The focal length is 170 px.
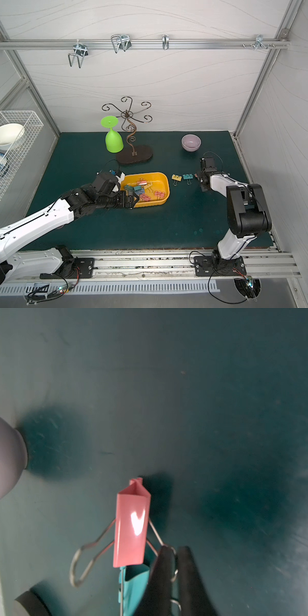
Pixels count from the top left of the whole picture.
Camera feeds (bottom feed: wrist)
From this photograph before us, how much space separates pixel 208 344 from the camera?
8.8cm

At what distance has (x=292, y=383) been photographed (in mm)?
71

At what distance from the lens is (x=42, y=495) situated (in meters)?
0.233

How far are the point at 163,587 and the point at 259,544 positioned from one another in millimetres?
60

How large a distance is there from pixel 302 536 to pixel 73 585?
0.256 m

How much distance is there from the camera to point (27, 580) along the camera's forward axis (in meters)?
0.331

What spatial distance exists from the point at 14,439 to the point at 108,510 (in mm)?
146

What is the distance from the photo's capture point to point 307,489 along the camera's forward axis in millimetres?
75

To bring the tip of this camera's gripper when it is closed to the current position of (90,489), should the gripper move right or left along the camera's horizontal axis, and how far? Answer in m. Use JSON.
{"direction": "left", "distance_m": 0.069}

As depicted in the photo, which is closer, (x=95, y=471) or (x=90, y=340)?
(x=90, y=340)

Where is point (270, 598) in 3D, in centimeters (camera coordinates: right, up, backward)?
(6.6, -7.3, -9.4)

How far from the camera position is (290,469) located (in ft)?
0.253

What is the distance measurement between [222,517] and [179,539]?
37 millimetres

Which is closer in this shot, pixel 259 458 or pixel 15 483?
pixel 259 458

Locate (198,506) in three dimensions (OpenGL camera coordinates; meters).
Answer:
(0.029, -0.026, -0.109)

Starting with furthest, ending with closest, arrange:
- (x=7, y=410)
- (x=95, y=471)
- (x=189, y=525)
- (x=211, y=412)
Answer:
(x=7, y=410)
(x=95, y=471)
(x=189, y=525)
(x=211, y=412)

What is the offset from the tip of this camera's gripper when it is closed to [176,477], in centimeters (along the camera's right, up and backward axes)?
(0.6, 4.0, -1.9)

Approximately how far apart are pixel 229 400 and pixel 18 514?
13.57 inches

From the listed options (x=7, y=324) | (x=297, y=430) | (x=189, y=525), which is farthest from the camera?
(x=7, y=324)

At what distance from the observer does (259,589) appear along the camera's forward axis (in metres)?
0.096

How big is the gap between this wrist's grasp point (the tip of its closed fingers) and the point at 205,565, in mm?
35

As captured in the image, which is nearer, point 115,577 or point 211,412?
point 211,412

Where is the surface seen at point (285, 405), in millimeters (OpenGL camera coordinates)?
(61, 24, -74)

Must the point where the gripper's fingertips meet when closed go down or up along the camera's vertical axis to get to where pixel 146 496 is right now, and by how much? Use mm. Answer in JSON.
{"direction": "up", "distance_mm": 28}

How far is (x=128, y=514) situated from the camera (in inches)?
4.51

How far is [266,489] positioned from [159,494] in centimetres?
6.7

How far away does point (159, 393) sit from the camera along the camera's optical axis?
4.34 inches
